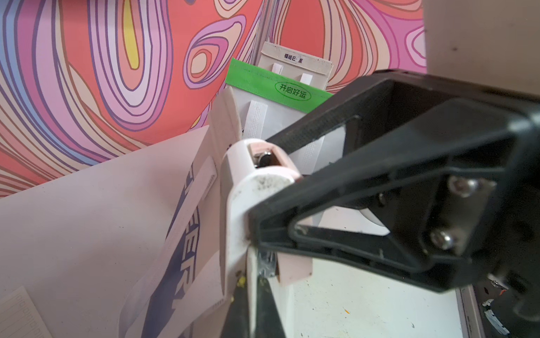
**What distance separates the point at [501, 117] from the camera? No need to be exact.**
Depth: 8cm.

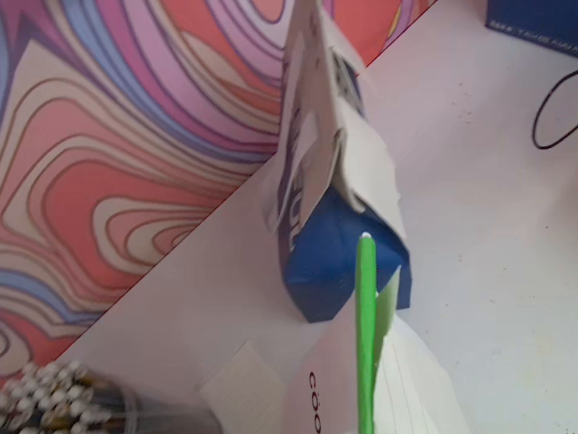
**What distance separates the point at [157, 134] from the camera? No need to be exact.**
Depth: 51cm.

